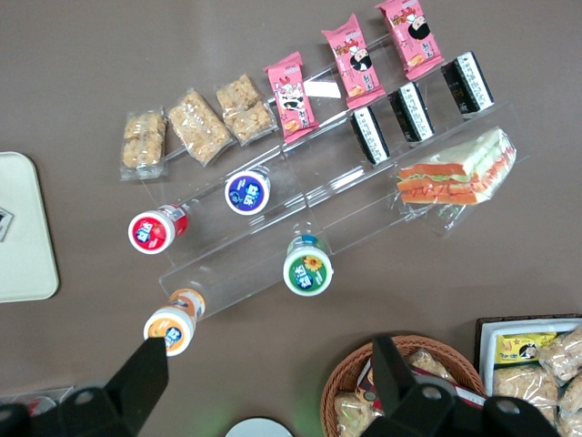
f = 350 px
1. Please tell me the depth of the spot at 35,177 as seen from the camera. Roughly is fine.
61 centimetres
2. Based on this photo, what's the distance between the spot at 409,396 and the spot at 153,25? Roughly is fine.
65 centimetres
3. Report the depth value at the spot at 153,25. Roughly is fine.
57 centimetres
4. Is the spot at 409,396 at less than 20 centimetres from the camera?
Yes
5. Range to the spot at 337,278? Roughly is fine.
63 centimetres
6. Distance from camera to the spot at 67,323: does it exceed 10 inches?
Yes
